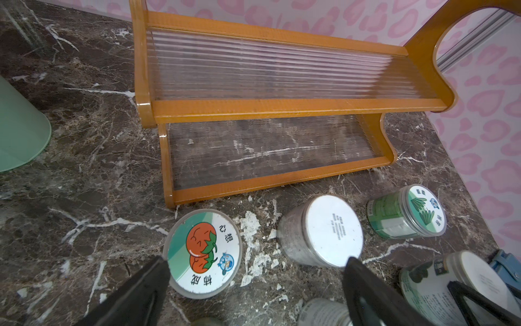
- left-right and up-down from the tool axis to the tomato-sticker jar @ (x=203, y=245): left 55 millimeters, down 75 millimeters
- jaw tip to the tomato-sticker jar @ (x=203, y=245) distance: 120 millimeters
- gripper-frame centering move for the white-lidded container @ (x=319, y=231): right 80 millimeters, down 85 millimeters
